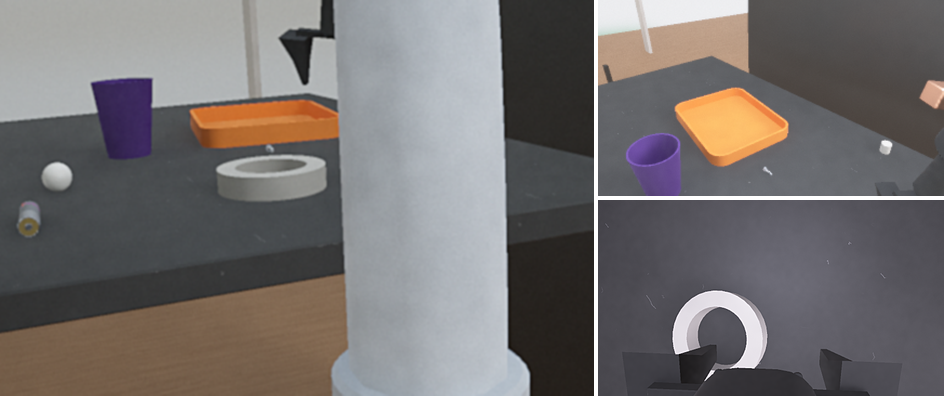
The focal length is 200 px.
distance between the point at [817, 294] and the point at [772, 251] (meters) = 0.077
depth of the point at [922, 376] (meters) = 0.207
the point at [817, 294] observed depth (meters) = 0.234
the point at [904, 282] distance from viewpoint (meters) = 0.216
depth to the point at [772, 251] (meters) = 0.248
